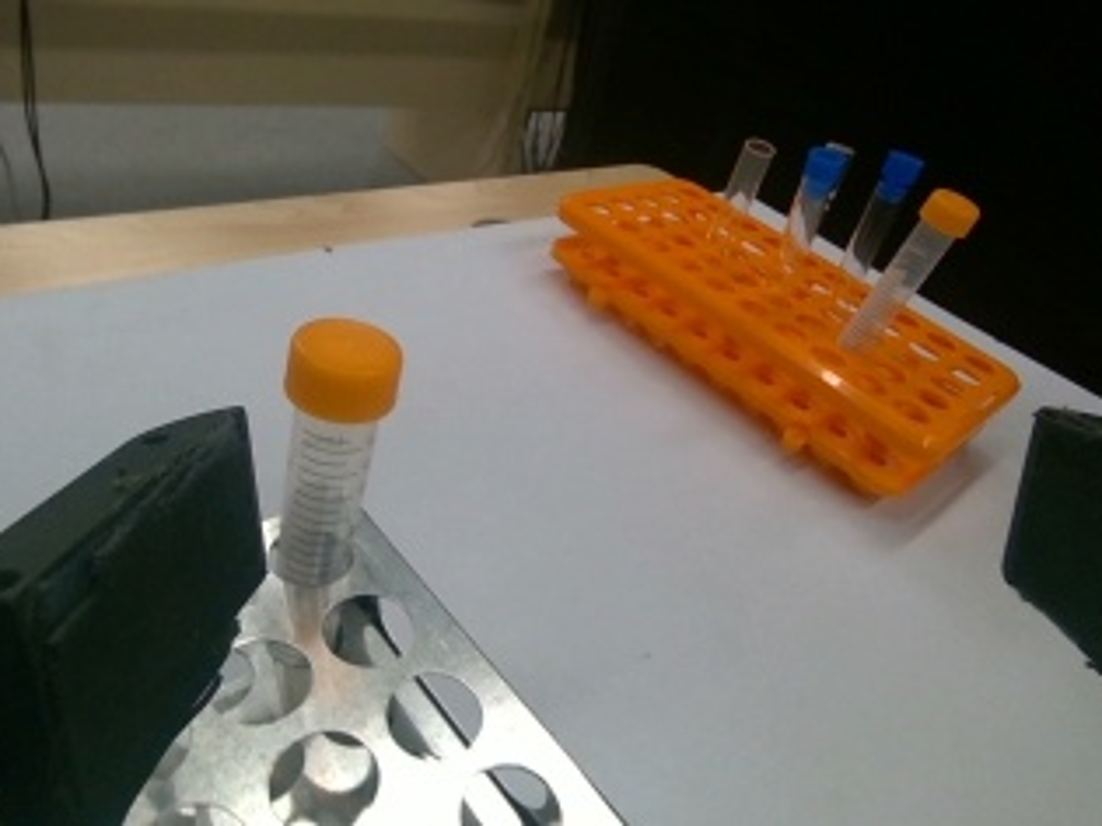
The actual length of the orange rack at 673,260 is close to 23.8 cm.
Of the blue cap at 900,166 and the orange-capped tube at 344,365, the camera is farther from the blue cap.
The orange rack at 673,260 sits 40.5 cm from the camera.
